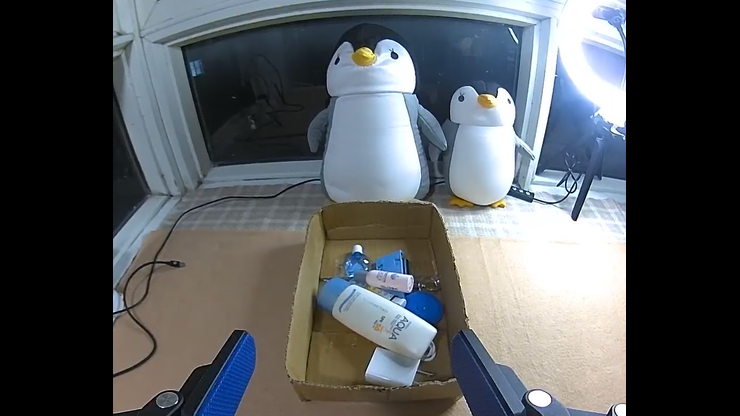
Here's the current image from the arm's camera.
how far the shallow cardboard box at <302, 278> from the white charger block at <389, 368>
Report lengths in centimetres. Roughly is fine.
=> About 14 cm.
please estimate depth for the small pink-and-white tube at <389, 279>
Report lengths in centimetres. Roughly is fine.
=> About 36 cm.
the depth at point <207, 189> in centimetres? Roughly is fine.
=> About 64 cm.
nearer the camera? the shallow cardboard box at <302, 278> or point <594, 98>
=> The shallow cardboard box at <302, 278>.
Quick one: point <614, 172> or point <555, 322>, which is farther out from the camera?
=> Point <614, 172>.
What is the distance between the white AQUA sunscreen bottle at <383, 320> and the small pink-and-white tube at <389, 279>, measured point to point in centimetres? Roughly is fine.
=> About 6 cm.
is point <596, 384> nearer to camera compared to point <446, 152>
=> Yes.
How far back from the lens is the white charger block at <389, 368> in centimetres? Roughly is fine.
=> About 28 cm.
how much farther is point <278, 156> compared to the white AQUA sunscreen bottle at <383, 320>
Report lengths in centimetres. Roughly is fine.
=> About 36 cm.
